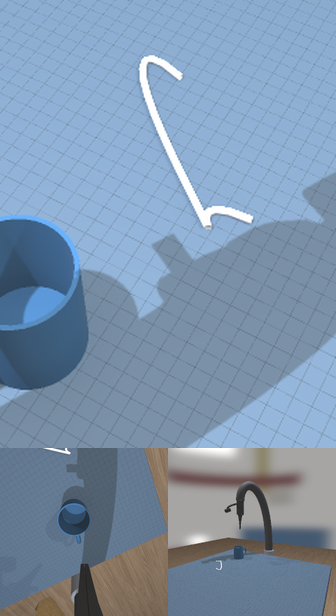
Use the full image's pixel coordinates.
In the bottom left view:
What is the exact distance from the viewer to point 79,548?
40.0 centimetres

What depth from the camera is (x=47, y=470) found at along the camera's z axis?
31.3 cm

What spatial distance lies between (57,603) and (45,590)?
272 millimetres

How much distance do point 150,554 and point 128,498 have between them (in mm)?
1298

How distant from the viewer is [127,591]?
63.69 inches

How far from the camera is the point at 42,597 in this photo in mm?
1547

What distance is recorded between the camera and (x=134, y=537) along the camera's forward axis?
0.402 m

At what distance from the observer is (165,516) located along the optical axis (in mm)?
1289

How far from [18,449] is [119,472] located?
25.6 centimetres

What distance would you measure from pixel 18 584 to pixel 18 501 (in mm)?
293

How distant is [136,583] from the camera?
1584mm

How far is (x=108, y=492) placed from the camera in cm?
34.5

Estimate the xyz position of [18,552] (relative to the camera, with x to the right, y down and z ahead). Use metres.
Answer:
(-0.209, 0.065, 0.387)

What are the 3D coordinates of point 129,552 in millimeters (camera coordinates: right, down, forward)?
(505, 227, 1410)

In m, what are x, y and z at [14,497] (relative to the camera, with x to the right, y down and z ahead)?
(-0.189, -0.094, 0.328)

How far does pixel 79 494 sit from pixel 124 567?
4.396ft

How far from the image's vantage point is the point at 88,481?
33.0 centimetres

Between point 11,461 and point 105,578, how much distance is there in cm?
149.0
